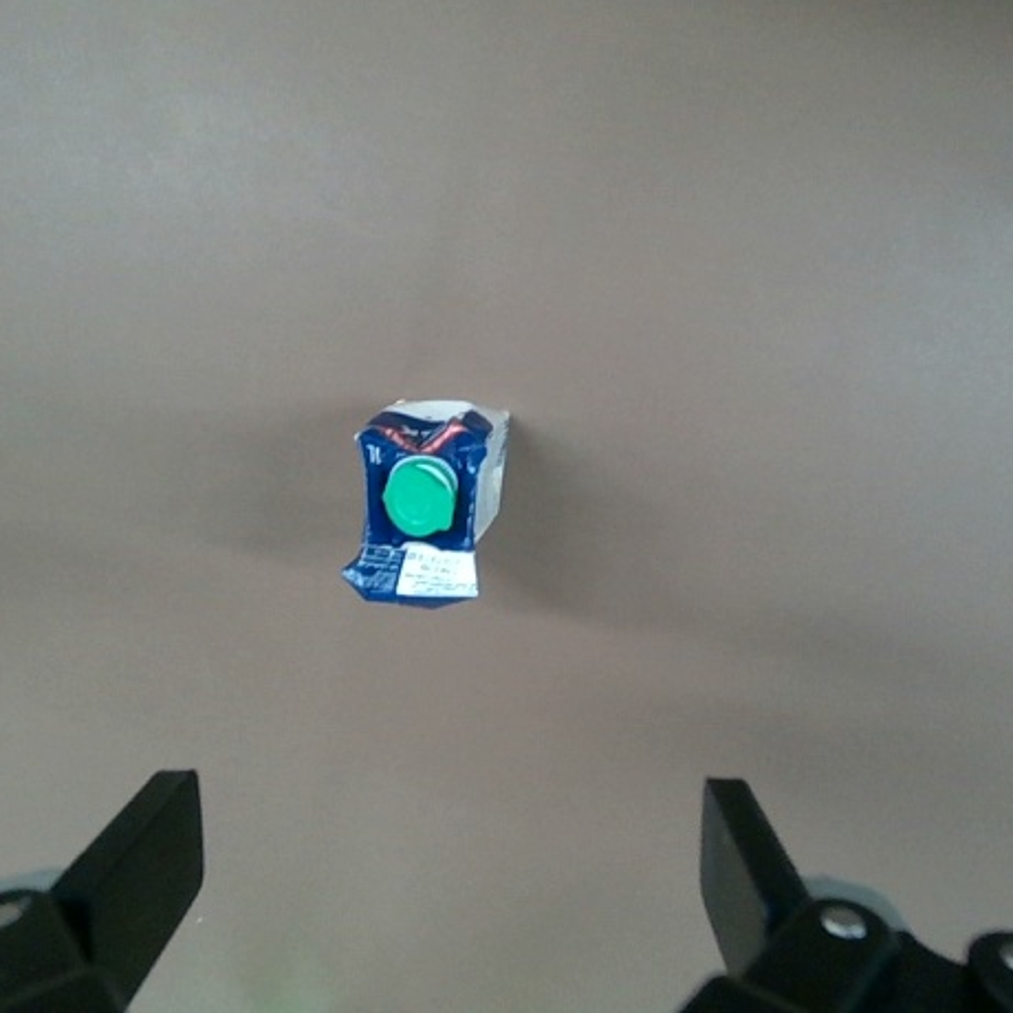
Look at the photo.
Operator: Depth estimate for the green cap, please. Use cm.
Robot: 37.0 centimetres
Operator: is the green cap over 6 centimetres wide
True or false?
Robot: False
